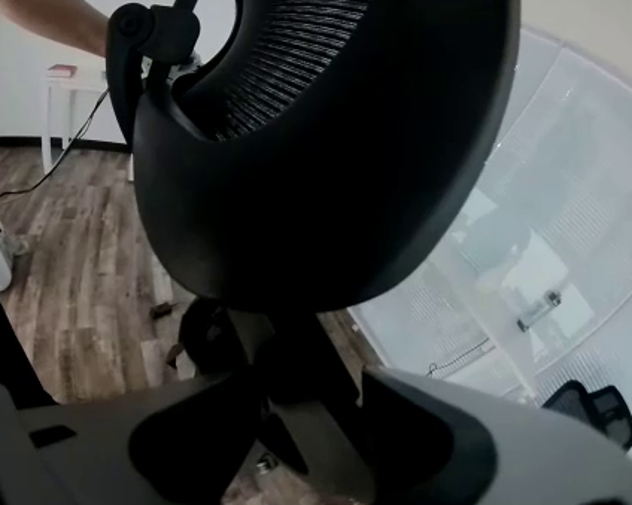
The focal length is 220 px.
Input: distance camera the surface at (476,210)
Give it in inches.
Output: Maybe 44.8 in.
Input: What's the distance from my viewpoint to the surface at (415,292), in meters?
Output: 1.417 m, roughly.
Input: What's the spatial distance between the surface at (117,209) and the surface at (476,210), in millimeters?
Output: approx 2373 mm
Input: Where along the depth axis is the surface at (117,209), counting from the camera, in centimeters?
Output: Depth: 131.7 cm.
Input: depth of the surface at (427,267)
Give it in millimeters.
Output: That's 1349 mm.
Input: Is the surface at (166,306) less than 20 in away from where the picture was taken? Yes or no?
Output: No
